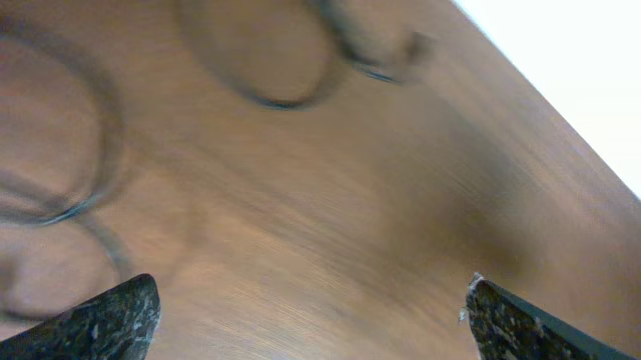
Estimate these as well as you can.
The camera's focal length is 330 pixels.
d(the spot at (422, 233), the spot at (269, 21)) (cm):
31.5
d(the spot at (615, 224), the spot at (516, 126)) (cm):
31.7
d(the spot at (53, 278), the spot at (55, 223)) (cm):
4.4
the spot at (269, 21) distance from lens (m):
0.360
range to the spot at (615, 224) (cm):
61.5
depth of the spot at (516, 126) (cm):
51.9
